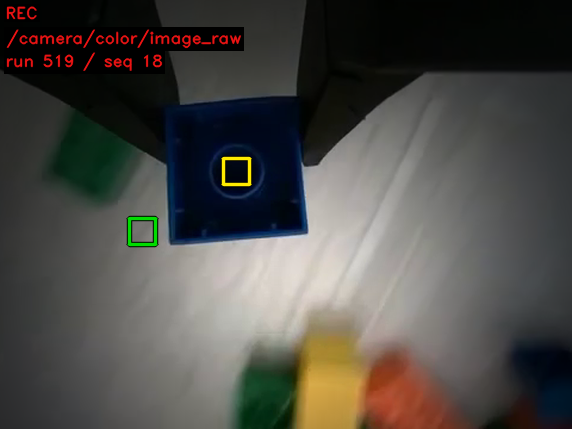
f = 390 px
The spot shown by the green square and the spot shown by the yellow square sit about 5.2 in from each other.
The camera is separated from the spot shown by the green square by 8.0 in.
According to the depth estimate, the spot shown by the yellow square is 3.6 in from the camera.
